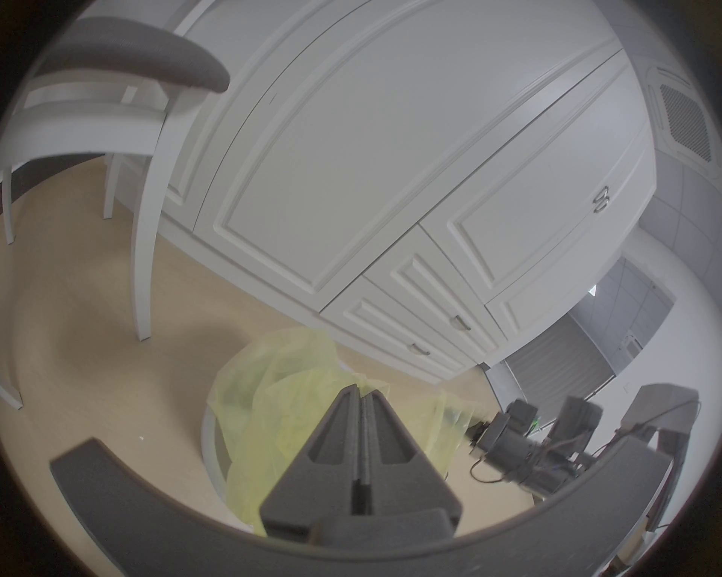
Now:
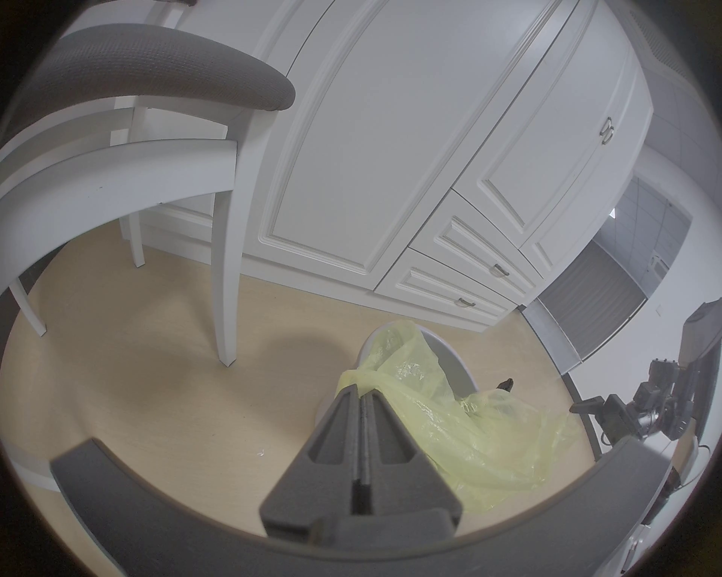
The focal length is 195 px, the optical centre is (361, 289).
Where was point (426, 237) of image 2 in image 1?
[382, 269]
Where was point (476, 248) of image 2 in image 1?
[437, 293]
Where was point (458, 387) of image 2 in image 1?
hidden
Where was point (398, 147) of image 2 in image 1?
[367, 167]
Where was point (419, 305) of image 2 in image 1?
[367, 340]
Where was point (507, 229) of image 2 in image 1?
[474, 280]
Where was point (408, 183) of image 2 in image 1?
[371, 207]
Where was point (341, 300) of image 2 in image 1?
[285, 315]
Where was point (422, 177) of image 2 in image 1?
[387, 204]
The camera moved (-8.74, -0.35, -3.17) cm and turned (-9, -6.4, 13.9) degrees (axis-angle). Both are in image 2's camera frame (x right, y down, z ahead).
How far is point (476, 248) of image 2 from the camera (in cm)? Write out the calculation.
Match in image 1: (437, 293)
Lens distortion: too large to triangulate
Depth by eye ≈ 53.2 cm
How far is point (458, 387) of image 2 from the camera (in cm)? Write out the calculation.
Match in image 1: hidden, so can't triangulate
Depth by eye ≈ 29.6 cm
